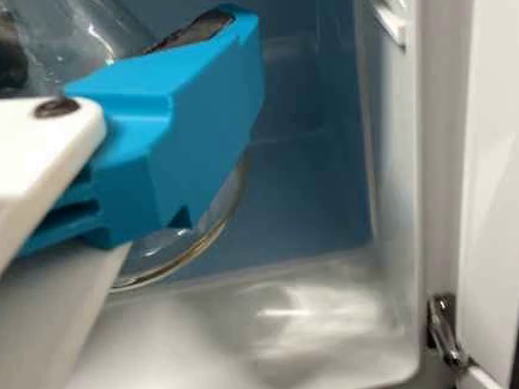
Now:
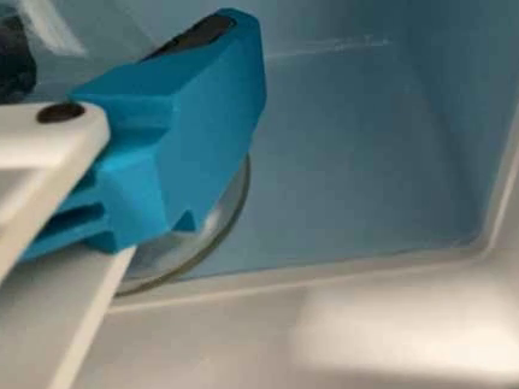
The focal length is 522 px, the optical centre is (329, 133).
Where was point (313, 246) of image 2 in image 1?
[267, 254]
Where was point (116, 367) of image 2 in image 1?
[145, 327]
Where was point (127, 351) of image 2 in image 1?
[151, 318]
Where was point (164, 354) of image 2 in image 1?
[174, 318]
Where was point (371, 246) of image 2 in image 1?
[303, 251]
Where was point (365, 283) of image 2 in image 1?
[298, 272]
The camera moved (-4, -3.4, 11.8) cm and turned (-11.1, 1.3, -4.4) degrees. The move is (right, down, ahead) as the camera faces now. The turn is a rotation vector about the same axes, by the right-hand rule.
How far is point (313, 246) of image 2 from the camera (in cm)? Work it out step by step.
In image 1: (267, 254)
Lens distortion: small
Corrected for the turn = (267, 254) rotated by (11.1, -1.3, 4.4) degrees = (252, 146)
Disparity in y = 146 − 246 = -100 px
Pixels from centre = 146 − 133 = 13 px
Depth = (focal length × move down − pixels from centre × move ahead) ÷ disparity = (522 × (-3.4) − 13 × 11.8) ÷ (-100) = (-1774.8 − 153.4) ÷ (-100) = -1928.2 ÷ (-100) = 19.3 cm
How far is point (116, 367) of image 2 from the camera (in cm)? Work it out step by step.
In image 1: (145, 327)
Lens distortion: small
Corrected for the turn = (145, 327) rotated by (11.1, -1.3, 4.4) degrees = (131, 205)
Disparity in y = 205 − 367 = -162 px
Pixels from centre = 205 − 133 = 72 px
Depth = (focal length × move down − pixels from centre × move ahead) ÷ disparity = (522 × (-3.4) − 72 × 11.8) ÷ (-162) = (-1774.8 − 849.6) ÷ (-162) = -2624.4 ÷ (-162) = 16.2 cm
